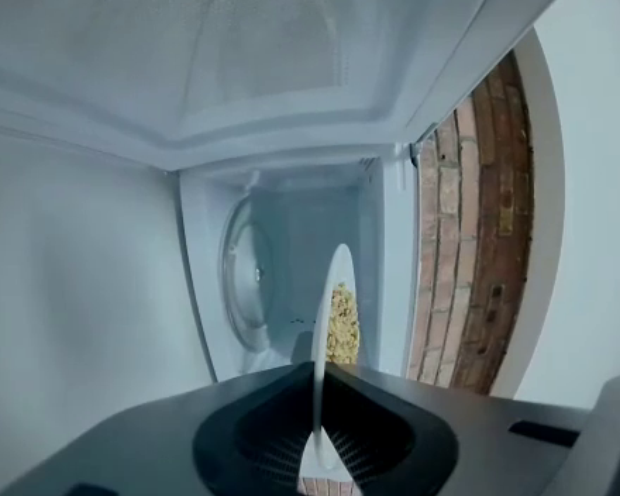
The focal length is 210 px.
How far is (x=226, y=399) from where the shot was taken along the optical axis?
0.07 m

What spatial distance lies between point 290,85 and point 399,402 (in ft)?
0.49

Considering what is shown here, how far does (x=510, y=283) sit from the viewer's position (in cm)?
44.9

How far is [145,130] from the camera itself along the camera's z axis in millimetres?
110

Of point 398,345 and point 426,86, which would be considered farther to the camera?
point 398,345

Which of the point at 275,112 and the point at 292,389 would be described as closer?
the point at 292,389

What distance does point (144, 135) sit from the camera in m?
0.12

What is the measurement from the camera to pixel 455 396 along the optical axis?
5.9cm

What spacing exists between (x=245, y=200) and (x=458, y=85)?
0.930 ft

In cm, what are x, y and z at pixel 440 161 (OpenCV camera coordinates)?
(29.8, -20.3, 42.7)

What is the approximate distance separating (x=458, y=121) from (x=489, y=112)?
0.11 meters

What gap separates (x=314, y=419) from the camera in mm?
92

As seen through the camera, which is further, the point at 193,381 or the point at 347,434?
the point at 193,381

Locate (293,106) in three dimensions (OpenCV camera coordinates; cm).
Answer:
(-1.0, -8.5, 11.5)

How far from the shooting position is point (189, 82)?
0.08m

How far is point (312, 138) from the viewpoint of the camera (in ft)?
0.51

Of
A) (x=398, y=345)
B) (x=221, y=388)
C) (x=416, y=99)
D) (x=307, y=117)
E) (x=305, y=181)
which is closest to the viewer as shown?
(x=221, y=388)

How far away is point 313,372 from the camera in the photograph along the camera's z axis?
94 millimetres

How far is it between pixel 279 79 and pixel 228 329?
252mm

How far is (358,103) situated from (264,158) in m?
0.10

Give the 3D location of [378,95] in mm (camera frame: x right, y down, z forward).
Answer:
(38, -88, 105)

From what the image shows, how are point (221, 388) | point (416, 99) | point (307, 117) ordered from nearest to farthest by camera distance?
point (221, 388), point (416, 99), point (307, 117)

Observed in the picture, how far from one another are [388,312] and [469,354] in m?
0.56
